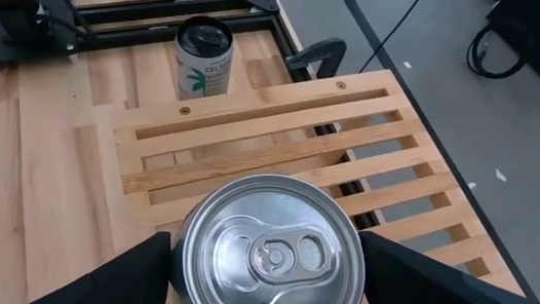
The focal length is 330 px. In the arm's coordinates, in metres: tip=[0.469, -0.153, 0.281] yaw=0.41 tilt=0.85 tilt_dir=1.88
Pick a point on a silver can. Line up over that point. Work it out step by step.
Silver can: pixel (268, 263)
Spot straight below the gripper: (269, 243)
Error right in the image ≈ -0.003 m
Error up in the image ≈ -0.010 m
Image right, in the arm's axes = (cos(yaw), sin(yaw)) = (cos(0.41), sin(0.41)) = (0.917, 0.399)
Image up, in the arm's axes = (-sin(yaw), cos(yaw)) = (-0.399, 0.917)
Move = error right * image right + error up * image up = -0.003 * (0.917, 0.399) + (-0.010) * (-0.399, 0.917) = (0.001, -0.010) m
New position = tip + move = (0.469, -0.153) + (0.001, -0.010) = (0.470, -0.163) m
Length of the move = sqrt(0.001^2 + (-0.010)^2) = 0.010 m
Lined up already (within 0.02 m)? 0.010 < 0.02, so yes
